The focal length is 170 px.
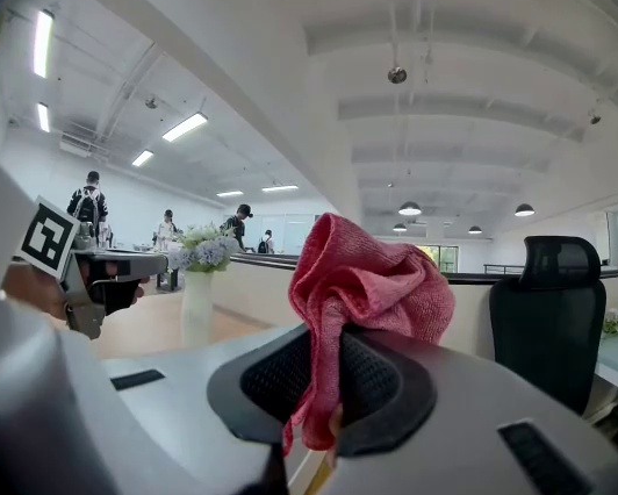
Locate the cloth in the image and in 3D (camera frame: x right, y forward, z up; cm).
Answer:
(361, 275), at (2.9, 9.3, -1.6)

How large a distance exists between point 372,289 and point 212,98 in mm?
3829

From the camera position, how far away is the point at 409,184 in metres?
4.428

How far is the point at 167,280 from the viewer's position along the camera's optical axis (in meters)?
3.361

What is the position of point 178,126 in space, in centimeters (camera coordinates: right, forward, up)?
(-211.8, 211.4, 186.7)

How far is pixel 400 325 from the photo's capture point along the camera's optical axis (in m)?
0.092

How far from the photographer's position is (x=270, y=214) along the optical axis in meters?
6.048

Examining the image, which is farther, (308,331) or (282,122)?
(282,122)

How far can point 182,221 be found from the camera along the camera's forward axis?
5.449 meters

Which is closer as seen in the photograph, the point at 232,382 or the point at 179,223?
the point at 232,382

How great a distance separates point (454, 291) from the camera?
0.442 metres

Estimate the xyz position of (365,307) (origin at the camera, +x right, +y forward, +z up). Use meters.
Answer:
(0.030, 0.091, -0.033)

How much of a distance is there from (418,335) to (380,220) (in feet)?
20.674

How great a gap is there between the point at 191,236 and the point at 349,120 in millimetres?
3502

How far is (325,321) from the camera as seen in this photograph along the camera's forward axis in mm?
96

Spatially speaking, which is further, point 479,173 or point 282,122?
point 479,173

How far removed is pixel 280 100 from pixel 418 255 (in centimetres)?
193.5

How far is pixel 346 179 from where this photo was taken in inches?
154.25
